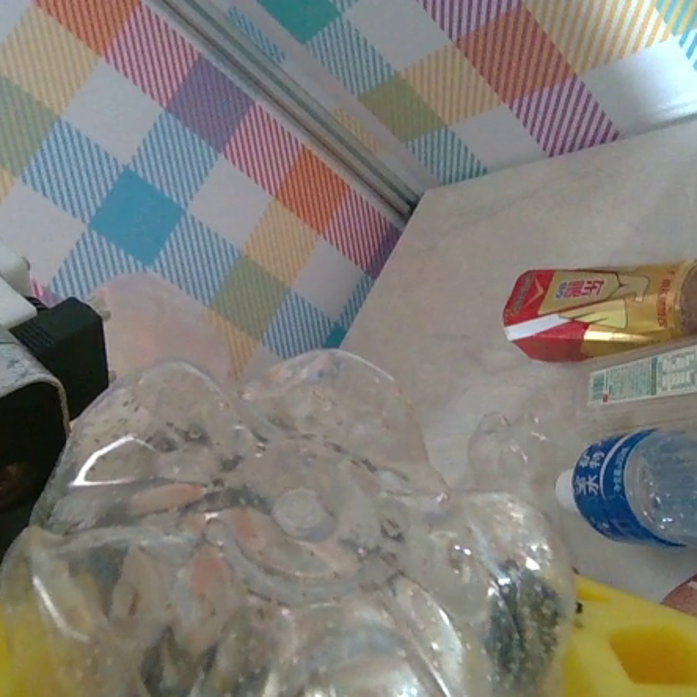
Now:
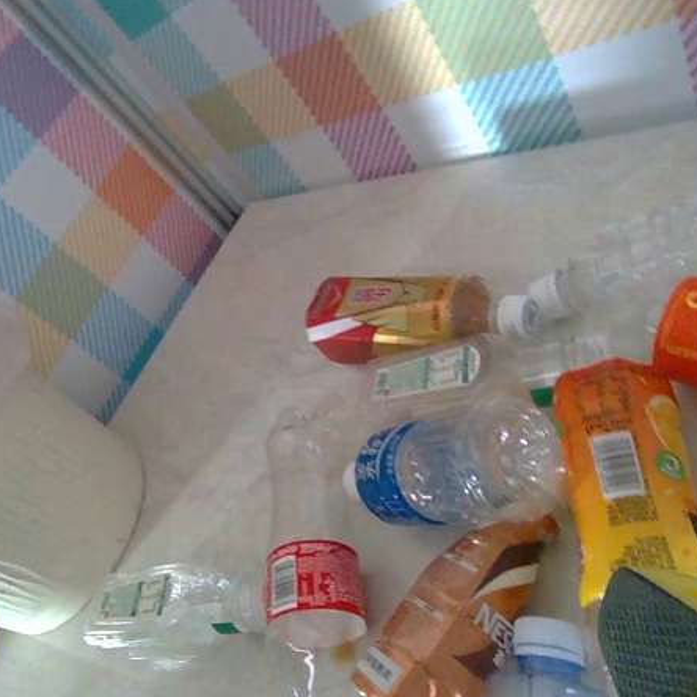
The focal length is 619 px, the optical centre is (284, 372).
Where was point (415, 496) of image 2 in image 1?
[650, 517]
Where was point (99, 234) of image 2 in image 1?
[280, 238]
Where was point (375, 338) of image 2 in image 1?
[586, 335]
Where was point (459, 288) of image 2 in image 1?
[690, 276]
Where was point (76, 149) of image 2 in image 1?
[254, 158]
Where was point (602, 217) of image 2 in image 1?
out of view
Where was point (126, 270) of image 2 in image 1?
[306, 270]
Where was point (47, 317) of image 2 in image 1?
[237, 322]
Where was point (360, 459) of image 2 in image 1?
[578, 471]
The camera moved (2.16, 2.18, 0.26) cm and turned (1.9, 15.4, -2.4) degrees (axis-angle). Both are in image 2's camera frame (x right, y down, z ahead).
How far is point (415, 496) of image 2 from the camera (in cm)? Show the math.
Match in image 1: (650, 517)
Lens distortion: small
Without the rotation = (650, 517) rotated by (-1.9, -15.4, 2.4) degrees = (448, 533)
Disparity in y = 533 - 496 = 37 px
Pixels from centre = 533 - 372 = 161 px
Depth = (focal length * move down - pixels from centre * move ahead) / disparity = (619 * 2.18 - 161 * 0.26) / 37 = (1349.42 - 41.86) / 37 = 1307.56 / 37 = 35.3 cm
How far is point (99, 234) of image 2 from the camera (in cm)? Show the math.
Match in image 1: (280, 238)
Lens distortion: small
Without the rotation = (280, 238) rotated by (-1.9, -15.4, 2.4) degrees = (115, 251)
Disparity in y = 251 - 234 = 17 px
Pixels from centre = 251 - 372 = -121 px
Depth = (focal length * move down - pixels from centre * move ahead) / disparity = (619 * 2.18 - (-121) * 0.26) / 17 = (1349.42 - (-31.46)) / 17 = 1380.88 / 17 = 81.2 cm
